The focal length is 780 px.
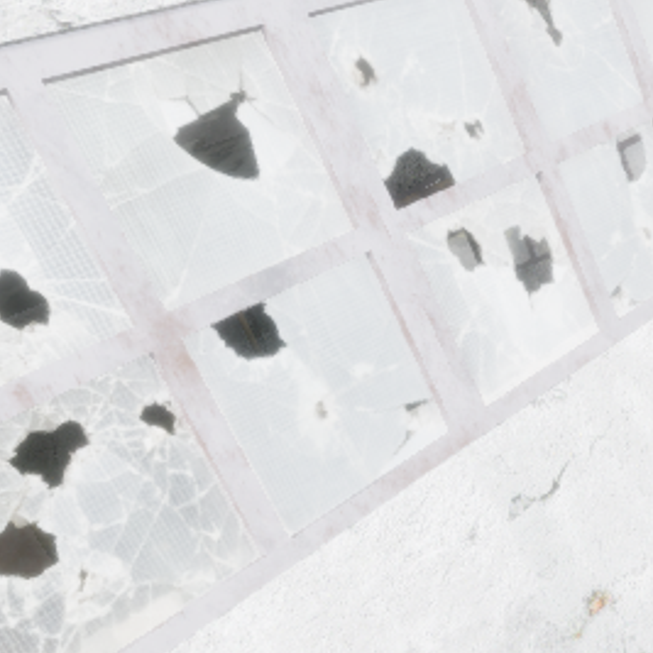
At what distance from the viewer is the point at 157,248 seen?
855 inches

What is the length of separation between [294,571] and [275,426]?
901 centimetres

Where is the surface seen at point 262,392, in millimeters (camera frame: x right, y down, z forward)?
(-980, 1141, 12608)

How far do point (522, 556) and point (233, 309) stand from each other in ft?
6.93

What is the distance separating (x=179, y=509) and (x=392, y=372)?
563 centimetres

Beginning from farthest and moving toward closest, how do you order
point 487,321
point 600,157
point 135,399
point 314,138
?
point 135,399, point 487,321, point 600,157, point 314,138

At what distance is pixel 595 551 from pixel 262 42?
337cm

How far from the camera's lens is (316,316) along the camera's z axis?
96.2 feet

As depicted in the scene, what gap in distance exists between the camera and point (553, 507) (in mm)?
4436

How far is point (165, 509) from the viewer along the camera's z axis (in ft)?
65.4

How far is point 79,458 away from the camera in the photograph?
2080 cm

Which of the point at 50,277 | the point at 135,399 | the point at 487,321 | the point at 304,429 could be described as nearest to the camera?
the point at 304,429

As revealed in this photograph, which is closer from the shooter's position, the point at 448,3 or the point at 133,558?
the point at 133,558

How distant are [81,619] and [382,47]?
32.7ft

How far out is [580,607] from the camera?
14.4 ft

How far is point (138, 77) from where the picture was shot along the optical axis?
10.1 meters

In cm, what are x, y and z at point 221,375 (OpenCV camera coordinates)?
(-298, 160, 2319)

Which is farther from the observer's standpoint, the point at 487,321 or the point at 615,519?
the point at 487,321

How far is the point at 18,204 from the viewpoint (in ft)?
41.0

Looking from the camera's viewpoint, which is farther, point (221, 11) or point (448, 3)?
point (448, 3)

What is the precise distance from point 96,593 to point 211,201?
38.0 feet

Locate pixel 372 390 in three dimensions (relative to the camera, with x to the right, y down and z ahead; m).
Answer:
(1.01, 1.43, 16.43)

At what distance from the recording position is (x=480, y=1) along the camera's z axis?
501cm
